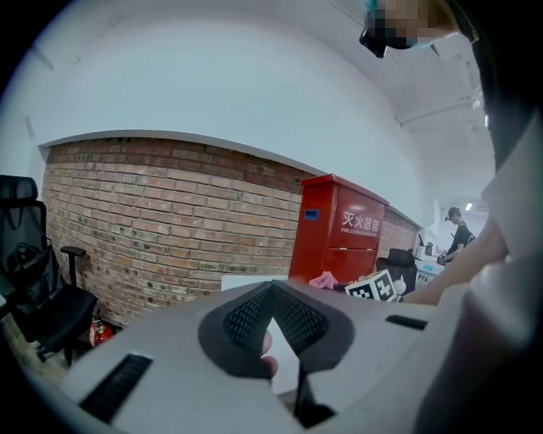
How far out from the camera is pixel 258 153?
23.83 inches

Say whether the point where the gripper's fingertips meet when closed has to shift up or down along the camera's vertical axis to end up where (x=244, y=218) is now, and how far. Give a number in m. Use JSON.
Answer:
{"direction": "up", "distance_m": 0.047}

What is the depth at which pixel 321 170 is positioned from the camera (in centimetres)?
68.8

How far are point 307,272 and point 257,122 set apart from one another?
0.688 meters

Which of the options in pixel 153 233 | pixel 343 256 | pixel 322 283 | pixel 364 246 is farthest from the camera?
pixel 153 233

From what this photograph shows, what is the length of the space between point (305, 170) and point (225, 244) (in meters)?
0.636

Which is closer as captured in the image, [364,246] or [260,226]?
[364,246]

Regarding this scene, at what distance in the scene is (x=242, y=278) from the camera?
68.5cm

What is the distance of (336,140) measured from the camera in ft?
2.291

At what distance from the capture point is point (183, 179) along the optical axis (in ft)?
1.929

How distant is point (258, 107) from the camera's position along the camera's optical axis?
0.523m

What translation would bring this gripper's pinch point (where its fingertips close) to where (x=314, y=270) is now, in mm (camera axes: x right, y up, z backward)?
(133, -119, -272)

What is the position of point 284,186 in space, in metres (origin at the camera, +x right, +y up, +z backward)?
(0.089, 0.187, -0.774)

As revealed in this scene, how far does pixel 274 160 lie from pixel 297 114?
29.9 centimetres

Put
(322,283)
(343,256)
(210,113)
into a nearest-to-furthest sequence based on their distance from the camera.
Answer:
(322,283) → (343,256) → (210,113)

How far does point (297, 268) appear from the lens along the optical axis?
1.557 feet

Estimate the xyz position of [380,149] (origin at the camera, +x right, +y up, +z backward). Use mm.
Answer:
(1024, 630, -890)

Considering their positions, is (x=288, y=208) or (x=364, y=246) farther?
(x=288, y=208)

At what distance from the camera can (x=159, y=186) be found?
54.6cm

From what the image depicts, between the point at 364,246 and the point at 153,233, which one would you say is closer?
the point at 364,246

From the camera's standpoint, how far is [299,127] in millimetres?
608

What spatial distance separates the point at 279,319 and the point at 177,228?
0.707 meters

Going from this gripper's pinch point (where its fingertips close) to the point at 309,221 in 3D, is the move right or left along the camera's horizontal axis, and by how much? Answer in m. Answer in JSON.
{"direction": "right", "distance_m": 0.132}

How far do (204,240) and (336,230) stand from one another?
0.626 m

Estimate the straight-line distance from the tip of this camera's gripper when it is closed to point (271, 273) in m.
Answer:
0.738

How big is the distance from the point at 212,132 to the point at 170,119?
21.5 centimetres

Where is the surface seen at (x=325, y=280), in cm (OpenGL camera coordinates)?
(15.9, -18.3, -33.3)
